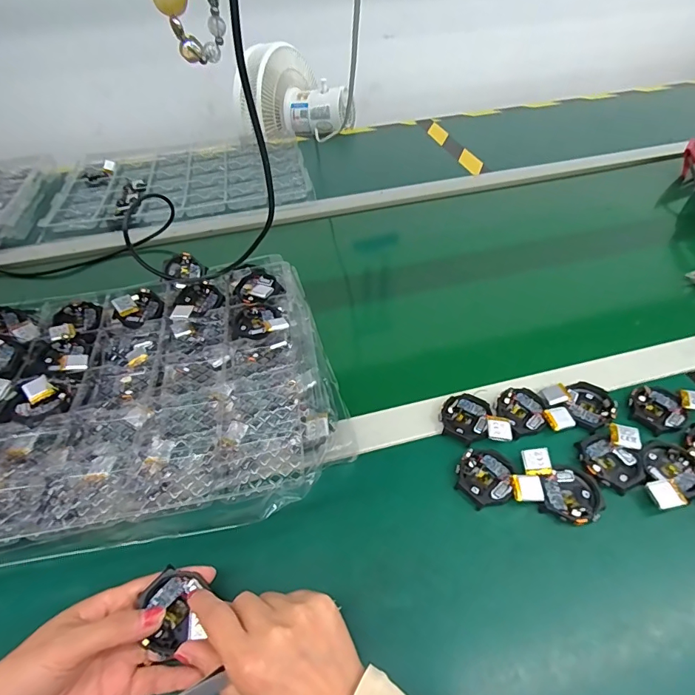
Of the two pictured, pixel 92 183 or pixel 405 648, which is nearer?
pixel 405 648

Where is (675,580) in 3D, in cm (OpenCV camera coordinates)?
(25.2, 17.9, 33.0)

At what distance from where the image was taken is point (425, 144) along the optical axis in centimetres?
90.8

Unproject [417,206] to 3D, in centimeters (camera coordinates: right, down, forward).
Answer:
(13.1, -26.4, 80.7)

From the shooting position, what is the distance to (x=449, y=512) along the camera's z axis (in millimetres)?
359

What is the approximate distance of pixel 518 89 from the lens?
210.1cm

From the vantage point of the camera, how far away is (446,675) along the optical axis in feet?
0.941

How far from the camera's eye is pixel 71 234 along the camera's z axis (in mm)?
677

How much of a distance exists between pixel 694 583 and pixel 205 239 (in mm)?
703

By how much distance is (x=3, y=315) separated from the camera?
0.467 m

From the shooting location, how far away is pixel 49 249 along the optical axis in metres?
0.648

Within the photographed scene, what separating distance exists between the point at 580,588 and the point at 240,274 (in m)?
0.458

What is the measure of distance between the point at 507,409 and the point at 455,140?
2.334 feet

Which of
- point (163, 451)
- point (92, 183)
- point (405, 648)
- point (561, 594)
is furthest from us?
point (92, 183)

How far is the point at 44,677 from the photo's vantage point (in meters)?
0.251

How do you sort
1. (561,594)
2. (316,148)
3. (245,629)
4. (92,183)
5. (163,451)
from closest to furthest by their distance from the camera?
(245,629) → (561,594) → (163,451) → (92,183) → (316,148)

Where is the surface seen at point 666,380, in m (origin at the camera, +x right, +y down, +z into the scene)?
(0.330, 0.034, 0.444)

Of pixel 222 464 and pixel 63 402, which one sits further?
pixel 63 402

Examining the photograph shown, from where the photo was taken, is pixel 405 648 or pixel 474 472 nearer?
pixel 405 648

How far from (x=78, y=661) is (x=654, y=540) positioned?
41.9 centimetres

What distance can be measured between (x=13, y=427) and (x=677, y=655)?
55.8 centimetres

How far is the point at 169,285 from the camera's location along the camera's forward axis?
0.512 m

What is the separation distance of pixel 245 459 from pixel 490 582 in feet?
0.694
